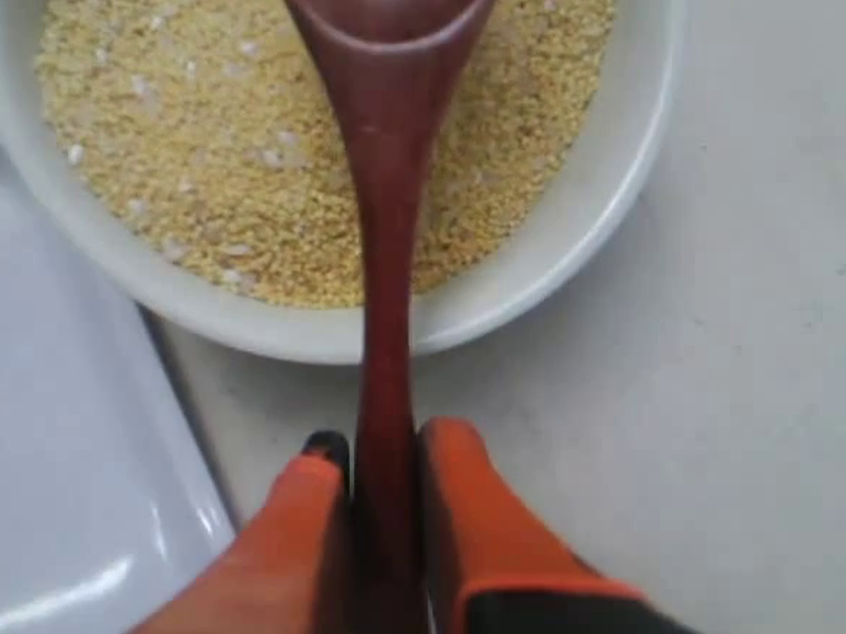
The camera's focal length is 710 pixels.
How far does the grain seen at (193, 132) sit from the gripper fingertips? -> 3.1 in.
What's the vertical misalignment between the gripper heading and the spoon seen at (385, 193), seen in the wrist cam? -> 2.0 in up.
